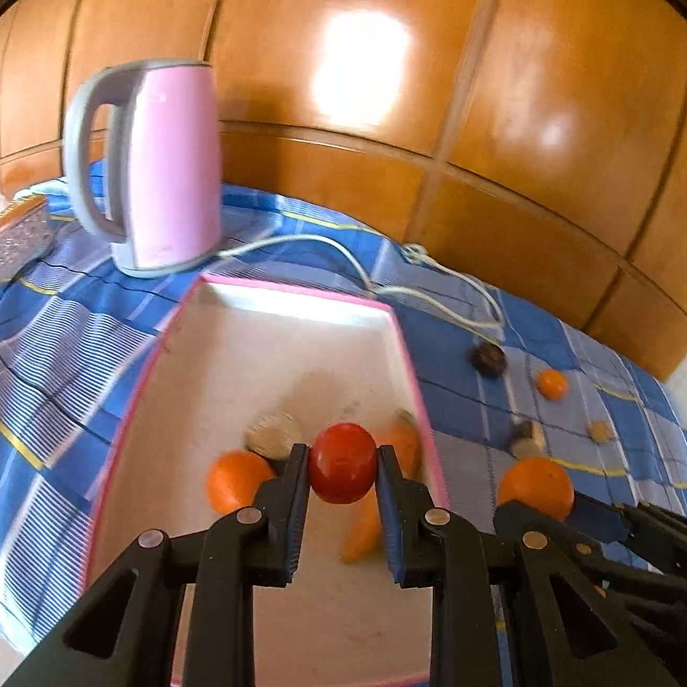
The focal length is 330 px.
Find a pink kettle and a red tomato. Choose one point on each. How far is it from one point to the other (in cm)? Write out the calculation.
Pink kettle: pixel (159, 223), depth ~ 26.8 cm
Red tomato: pixel (342, 463), depth ~ 10.6 cm
Offset in the image plane ~ 25.6 cm
Depth offset = 26.8 - 10.6 = 16.2 cm
Distance = sqrt(offset in the image plane**2 + depth offset**2) = sqrt(25.6**2 + 16.2**2) = 30.3 cm
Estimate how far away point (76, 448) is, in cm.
15.7
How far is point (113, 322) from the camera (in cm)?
24.3
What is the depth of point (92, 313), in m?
0.248
